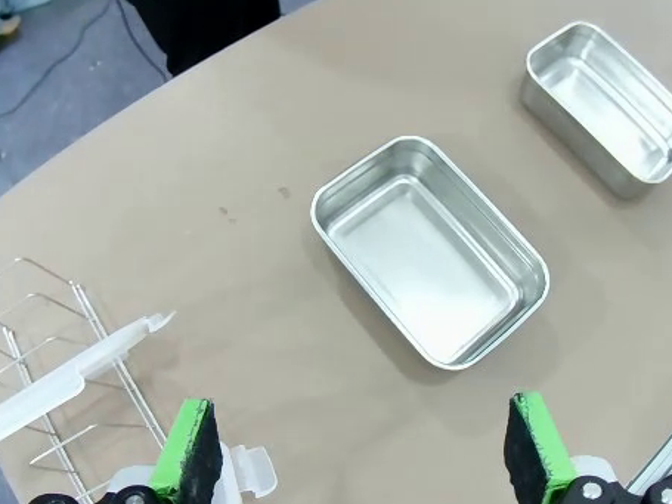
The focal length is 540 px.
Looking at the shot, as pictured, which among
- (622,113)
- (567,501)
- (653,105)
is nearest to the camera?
(567,501)

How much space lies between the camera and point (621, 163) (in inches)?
17.84

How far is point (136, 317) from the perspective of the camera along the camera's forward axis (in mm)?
452

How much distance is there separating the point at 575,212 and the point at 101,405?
474mm

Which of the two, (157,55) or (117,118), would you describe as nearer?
(117,118)

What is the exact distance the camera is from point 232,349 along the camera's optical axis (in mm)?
442

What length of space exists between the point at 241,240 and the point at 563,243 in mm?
299

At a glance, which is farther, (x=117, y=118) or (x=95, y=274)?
(x=117, y=118)

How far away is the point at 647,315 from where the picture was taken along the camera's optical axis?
0.447m

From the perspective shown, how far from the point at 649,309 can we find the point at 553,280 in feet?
0.345

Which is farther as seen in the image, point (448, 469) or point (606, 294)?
point (606, 294)

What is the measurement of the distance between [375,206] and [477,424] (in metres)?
0.213

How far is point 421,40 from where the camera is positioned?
0.557 m

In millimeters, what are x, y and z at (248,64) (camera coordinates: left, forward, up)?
(94, 546, 201)

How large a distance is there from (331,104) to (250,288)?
0.204 metres

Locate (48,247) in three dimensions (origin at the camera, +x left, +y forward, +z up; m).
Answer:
(0.284, 0.476, 0.005)

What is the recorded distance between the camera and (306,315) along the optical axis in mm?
452

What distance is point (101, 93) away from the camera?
162.5cm

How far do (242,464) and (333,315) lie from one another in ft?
0.531

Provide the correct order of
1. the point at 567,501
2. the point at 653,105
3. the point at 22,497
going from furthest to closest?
the point at 653,105 → the point at 22,497 → the point at 567,501

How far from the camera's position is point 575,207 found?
0.487m

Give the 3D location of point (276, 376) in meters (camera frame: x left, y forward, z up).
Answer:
(0.049, 0.434, -0.103)

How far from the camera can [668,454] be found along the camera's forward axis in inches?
20.70
